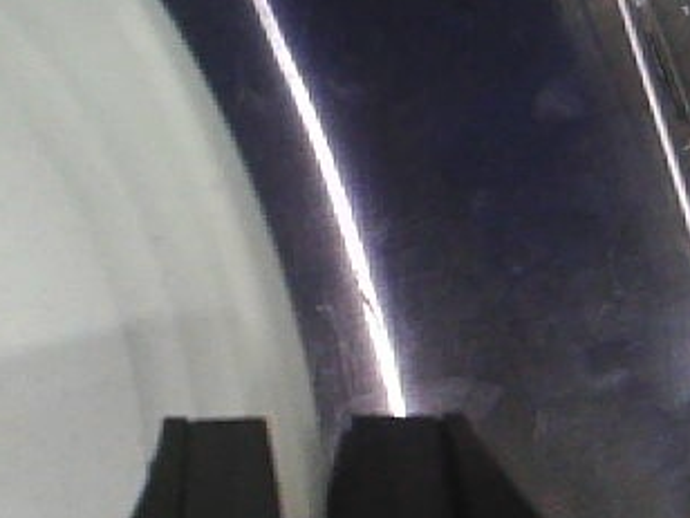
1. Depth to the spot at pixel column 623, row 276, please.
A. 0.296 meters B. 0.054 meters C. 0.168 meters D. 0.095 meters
A
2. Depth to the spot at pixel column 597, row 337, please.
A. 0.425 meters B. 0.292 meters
B
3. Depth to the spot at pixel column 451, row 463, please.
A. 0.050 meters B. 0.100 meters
B
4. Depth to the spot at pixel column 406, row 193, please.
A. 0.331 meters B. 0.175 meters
A
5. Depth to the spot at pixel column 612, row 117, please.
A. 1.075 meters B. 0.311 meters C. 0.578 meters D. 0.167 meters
B
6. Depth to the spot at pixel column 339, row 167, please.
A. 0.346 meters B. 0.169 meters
A
